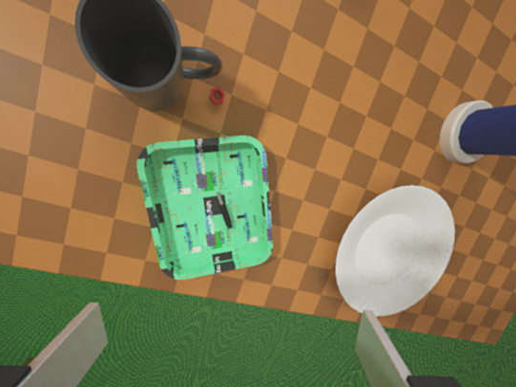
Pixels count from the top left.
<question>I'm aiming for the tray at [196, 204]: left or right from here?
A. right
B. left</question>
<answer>B. left</answer>
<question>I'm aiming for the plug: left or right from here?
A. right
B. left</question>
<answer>B. left</answer>
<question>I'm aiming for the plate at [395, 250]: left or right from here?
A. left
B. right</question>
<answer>B. right</answer>
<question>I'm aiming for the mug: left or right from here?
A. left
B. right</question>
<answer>A. left</answer>
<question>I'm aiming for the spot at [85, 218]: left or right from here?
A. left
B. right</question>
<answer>A. left</answer>
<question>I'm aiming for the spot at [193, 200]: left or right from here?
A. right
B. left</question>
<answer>B. left</answer>
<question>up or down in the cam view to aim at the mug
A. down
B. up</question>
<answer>B. up</answer>
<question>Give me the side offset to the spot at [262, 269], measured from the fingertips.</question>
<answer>1.5cm to the right.</answer>
